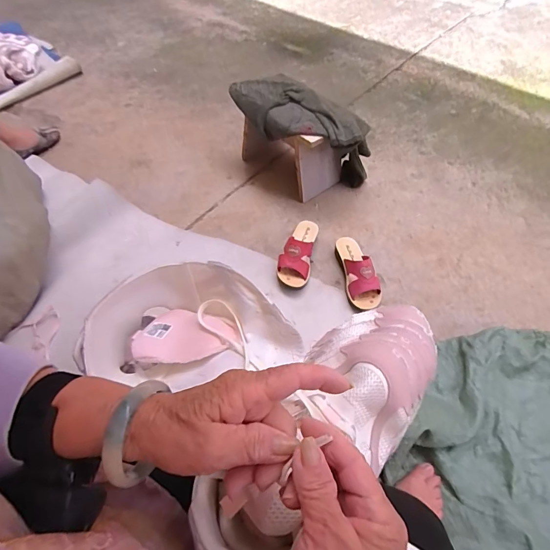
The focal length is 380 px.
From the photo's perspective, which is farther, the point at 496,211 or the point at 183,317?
the point at 496,211

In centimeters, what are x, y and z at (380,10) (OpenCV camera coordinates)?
(59.1, -147.6, 209.7)

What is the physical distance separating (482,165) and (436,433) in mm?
1004

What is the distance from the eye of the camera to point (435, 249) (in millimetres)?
1084

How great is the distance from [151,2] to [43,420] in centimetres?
256.3

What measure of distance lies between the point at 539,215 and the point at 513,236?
0.149 meters

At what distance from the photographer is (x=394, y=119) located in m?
1.456

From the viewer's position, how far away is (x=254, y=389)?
0.761 feet

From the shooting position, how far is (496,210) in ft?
3.878

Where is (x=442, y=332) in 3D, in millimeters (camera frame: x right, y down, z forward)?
(413, 142, 923)

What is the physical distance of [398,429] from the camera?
0.362 m

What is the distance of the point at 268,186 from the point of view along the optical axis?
47.82 inches

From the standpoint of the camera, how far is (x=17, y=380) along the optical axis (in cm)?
25.4

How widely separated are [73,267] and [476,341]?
104.3 cm

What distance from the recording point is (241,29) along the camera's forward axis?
6.379 feet

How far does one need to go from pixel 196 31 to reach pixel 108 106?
769mm

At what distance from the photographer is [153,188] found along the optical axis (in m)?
1.191

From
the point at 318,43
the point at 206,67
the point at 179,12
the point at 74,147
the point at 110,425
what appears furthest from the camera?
the point at 179,12

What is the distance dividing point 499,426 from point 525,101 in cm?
140.0

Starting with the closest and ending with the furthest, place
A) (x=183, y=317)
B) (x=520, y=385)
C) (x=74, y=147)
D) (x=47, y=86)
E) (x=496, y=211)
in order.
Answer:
(x=183, y=317), (x=520, y=385), (x=496, y=211), (x=74, y=147), (x=47, y=86)

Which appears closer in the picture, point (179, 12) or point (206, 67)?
point (206, 67)

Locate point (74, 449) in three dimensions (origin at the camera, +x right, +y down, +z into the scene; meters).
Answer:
(-0.127, 0.111, 0.238)

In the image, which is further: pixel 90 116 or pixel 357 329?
pixel 90 116
